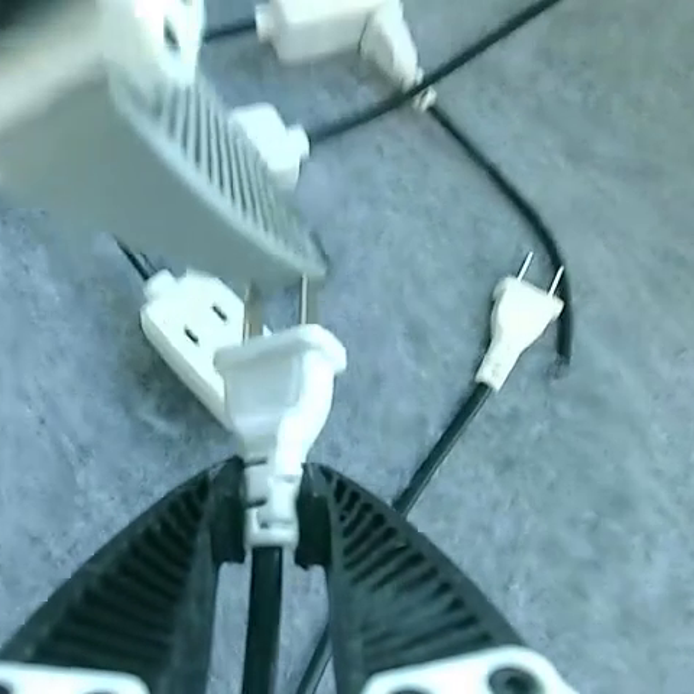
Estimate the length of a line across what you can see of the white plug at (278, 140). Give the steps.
True size ≈ 3.0 cm
Edge pixels: (253, 105), (299, 169)
Size in pixels = √((299 − 253)² + (169 − 105)²) = 79 px
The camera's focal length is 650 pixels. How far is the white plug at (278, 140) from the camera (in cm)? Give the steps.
Distance from the camera = focal length × true size / size in pixels = 650 × 3.0 / 79 = 24.7 cm
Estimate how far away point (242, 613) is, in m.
0.205
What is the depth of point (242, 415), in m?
0.118
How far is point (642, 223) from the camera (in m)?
0.264
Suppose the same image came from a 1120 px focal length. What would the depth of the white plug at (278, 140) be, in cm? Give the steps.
Distance from the camera = focal length × true size / size in pixels = 1120 × 3.0 / 79 = 42.5 cm
